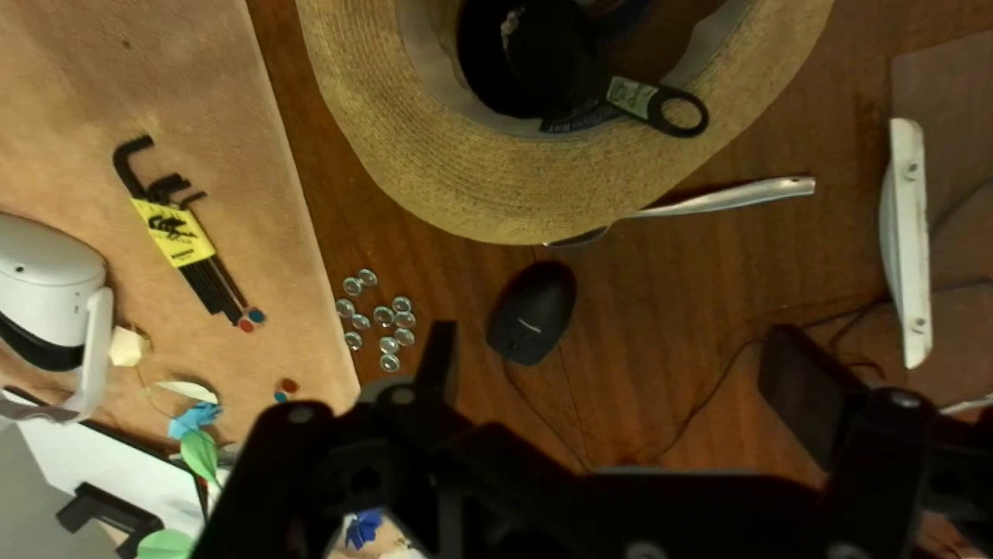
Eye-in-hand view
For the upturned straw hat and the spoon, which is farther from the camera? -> The spoon
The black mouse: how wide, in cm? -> 6.5 cm
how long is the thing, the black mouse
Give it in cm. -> 10.5 cm
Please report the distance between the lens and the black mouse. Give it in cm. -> 48.5 cm
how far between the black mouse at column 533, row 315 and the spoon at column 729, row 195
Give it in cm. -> 18.2 cm
